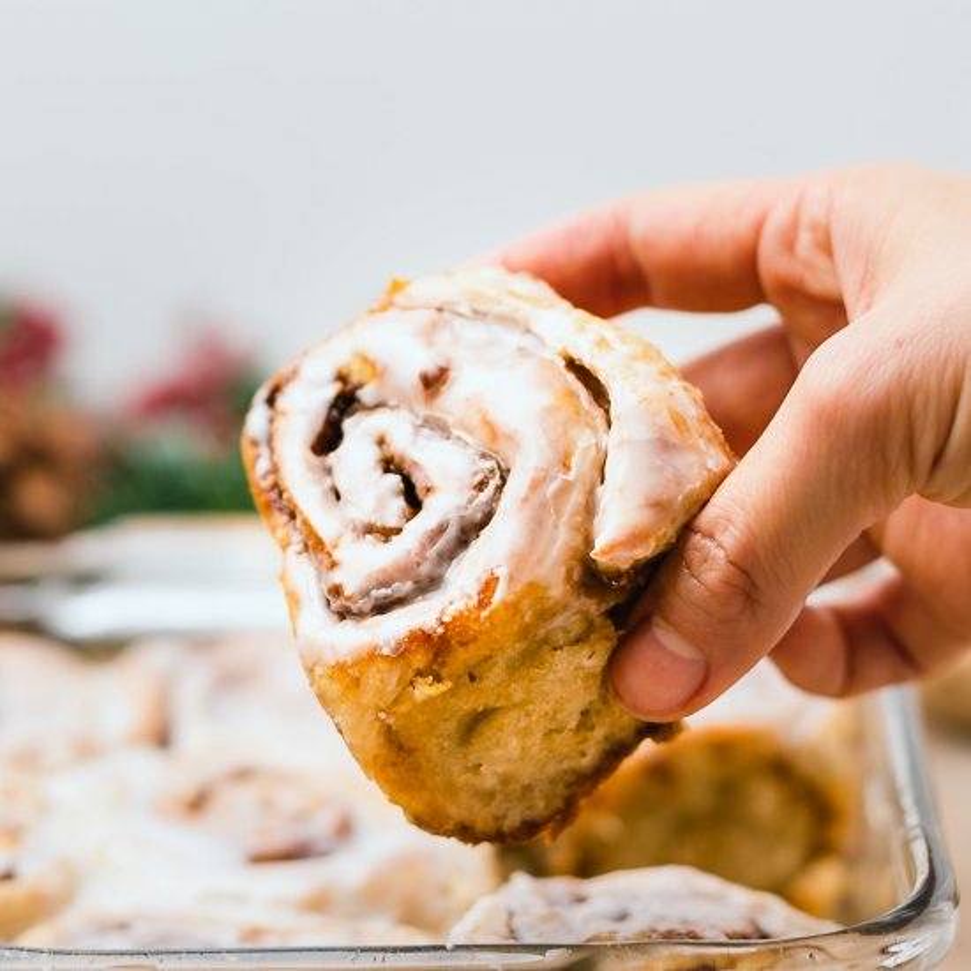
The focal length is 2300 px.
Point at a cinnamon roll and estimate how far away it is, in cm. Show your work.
Position in the image: (477, 539)
Edges: (472, 841), (482, 269)
Size in the image = √((482 - 472)² + (841 - 269)²) = 572 px
Physical size ≈ 8.8 cm
Depth = focal length × physical size / size in the image = 2300 × 8.8 / 572 = 35.4 cm
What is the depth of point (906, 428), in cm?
33.0
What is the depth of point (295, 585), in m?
0.36
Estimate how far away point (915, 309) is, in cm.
33.3
